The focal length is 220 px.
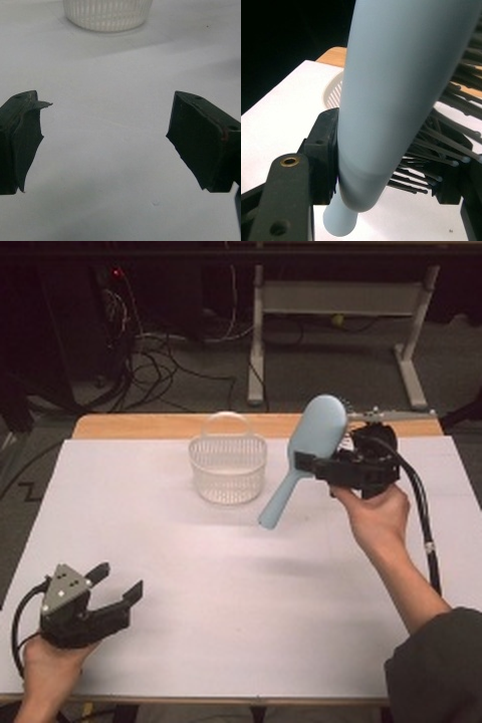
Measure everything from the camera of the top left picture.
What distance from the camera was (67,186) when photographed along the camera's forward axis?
14.6cm

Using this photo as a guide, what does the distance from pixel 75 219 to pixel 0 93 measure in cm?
13.6

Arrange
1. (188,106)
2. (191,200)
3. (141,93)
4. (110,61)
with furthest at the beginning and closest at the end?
(110,61) > (141,93) > (191,200) > (188,106)

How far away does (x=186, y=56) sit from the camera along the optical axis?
287mm

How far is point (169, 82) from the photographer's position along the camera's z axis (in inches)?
9.57

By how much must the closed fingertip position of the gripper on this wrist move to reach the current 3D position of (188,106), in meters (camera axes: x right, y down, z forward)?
(0.037, -0.001, -0.009)

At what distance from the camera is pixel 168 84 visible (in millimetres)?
241

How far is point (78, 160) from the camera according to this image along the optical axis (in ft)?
0.53

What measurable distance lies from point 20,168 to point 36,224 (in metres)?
0.07

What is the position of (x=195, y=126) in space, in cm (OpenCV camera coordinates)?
(3.1, 0.2, 9.4)

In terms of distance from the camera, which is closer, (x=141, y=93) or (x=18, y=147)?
(x=18, y=147)

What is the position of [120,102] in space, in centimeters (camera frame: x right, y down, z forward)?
(-0.1, -1.8, 21.1)

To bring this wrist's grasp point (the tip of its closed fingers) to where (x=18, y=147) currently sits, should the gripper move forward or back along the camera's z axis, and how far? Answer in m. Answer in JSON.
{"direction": "back", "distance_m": 0.031}

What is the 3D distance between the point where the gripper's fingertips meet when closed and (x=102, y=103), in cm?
9.8

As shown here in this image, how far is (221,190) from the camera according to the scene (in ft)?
0.29

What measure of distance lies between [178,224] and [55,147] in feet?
0.33

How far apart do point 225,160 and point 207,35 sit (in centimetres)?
30.3

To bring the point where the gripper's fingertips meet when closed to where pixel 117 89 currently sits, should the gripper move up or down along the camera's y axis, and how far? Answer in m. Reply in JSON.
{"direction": "up", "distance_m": 0.026}

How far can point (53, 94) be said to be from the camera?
7.97 inches

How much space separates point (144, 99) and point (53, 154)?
0.10m

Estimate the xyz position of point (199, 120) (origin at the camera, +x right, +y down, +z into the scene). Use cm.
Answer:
(3.1, 0.0, 9.2)

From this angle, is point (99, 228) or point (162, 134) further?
point (162, 134)

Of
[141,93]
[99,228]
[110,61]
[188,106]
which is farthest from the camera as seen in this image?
[110,61]

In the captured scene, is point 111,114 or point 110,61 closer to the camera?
point 111,114

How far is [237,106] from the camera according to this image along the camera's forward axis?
234 mm

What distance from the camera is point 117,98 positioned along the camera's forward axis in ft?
0.70

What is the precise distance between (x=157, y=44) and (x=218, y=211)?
0.22 meters
